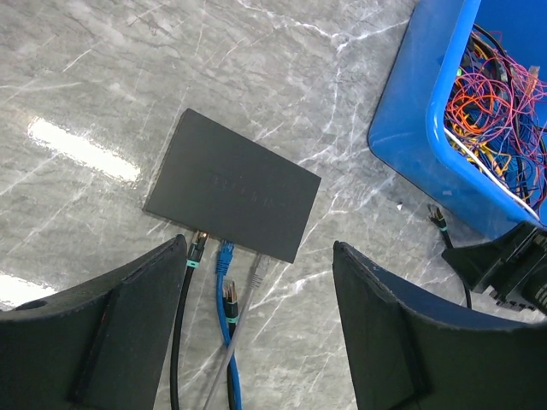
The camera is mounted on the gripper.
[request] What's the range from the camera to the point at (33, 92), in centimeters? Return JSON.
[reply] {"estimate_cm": 26.6}
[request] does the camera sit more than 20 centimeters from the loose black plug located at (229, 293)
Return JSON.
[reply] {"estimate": true}
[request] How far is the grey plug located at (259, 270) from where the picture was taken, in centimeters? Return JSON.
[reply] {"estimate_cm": 35.1}
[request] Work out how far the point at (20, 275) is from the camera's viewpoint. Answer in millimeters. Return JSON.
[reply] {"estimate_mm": 264}
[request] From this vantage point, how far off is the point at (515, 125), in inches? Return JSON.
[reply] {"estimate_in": 17.8}
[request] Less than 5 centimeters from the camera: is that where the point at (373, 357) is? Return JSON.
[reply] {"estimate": false}
